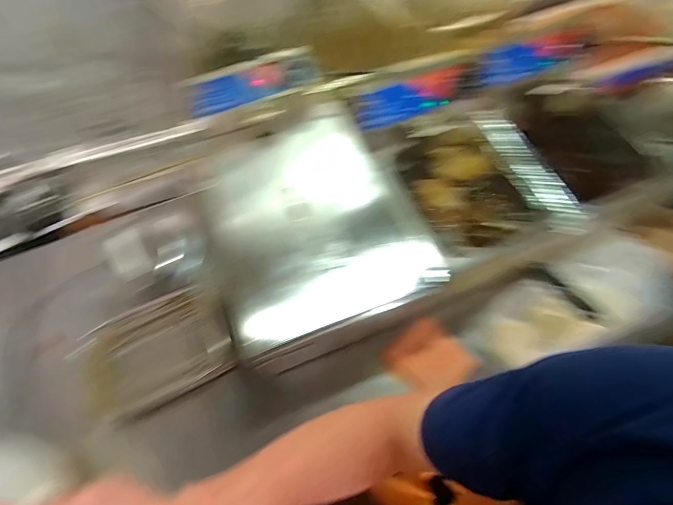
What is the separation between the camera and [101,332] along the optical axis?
76.9cm

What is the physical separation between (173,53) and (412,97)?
0.539 metres

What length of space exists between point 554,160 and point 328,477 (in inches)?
30.58

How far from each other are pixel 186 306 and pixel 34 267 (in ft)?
1.474

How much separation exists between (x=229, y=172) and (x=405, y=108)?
49.2 centimetres

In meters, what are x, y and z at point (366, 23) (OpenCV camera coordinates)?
(0.087, -0.655, 0.973)

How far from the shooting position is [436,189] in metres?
0.769

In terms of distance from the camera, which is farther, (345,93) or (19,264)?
(19,264)

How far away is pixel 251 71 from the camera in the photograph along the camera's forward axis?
0.780m

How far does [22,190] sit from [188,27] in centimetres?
61.7

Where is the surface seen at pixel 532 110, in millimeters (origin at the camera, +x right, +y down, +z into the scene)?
(409, -295, 708)

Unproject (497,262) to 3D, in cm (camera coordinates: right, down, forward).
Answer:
(27.8, 1.7, 58.8)

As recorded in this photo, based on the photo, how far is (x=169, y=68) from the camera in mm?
783

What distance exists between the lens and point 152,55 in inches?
30.01

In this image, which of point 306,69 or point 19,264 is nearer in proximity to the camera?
point 306,69

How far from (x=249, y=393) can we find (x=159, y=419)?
19.3cm

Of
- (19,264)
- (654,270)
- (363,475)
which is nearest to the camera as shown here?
(363,475)

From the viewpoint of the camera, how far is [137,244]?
806 millimetres

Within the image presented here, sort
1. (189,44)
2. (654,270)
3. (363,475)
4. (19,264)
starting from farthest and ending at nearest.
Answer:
(19,264), (189,44), (654,270), (363,475)

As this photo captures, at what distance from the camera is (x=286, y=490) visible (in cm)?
35.8

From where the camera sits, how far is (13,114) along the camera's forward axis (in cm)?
74.9

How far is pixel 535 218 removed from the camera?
2.148 feet
